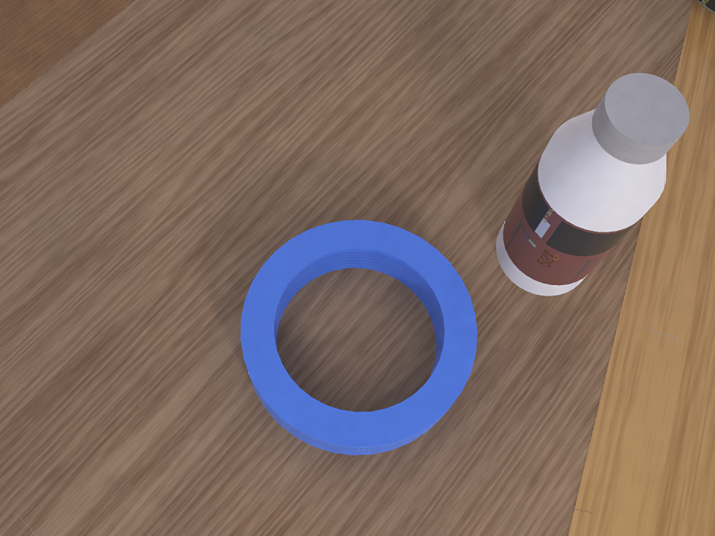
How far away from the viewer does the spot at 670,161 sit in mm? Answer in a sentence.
The depth of the spot at 670,161 is 402 mm.
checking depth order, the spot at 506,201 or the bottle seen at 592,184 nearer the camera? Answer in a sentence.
Checking the spot at 506,201 against the bottle seen at 592,184, the one with less depth is the bottle seen at 592,184.
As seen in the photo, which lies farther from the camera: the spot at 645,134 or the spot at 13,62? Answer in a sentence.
Of the spot at 645,134 and the spot at 13,62, the more remote from the camera is the spot at 13,62.
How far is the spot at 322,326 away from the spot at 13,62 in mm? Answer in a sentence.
The Euclidean distance from the spot at 322,326 to the spot at 13,62 measures 1313 mm.
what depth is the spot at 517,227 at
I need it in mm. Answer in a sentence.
The picture puts the spot at 517,227 at a depth of 339 mm.
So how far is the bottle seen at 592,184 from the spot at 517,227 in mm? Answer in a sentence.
Taking depth into account, the bottle seen at 592,184 and the spot at 517,227 are 62 mm apart.
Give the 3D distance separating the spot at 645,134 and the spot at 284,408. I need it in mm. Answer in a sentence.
The actual distance between the spot at 645,134 and the spot at 284,408 is close to 177 mm.
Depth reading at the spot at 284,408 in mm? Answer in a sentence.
From the lens, the spot at 284,408 is about 316 mm away.
